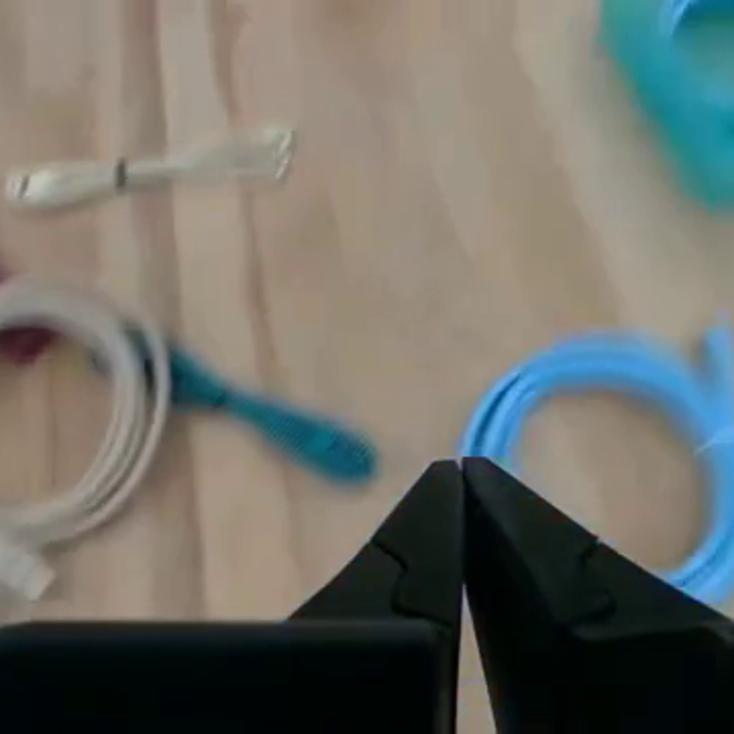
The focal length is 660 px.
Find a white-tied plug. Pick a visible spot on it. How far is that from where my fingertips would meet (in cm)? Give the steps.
Where the fingertips would meet: pixel (455, 482), depth ~ 10.9 cm
White-tied plug: pixel (247, 155), depth ~ 40.8 cm
Ahead = object depth - fingertip depth = 40.8 - 10.9 = 29.9 cm
Right of the fingertips ~ -9.9 cm
Down from the fingertips ~ -15.1 cm
Straight-line distance = sqrt(ahead**2 + right**2 + down**2) = sqrt(29.9**2 + (-9.9)**2 + (-15.1)**2) = 34.9 cm
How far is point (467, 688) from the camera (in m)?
0.285
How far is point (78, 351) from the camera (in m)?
0.362
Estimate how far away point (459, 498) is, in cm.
8.8
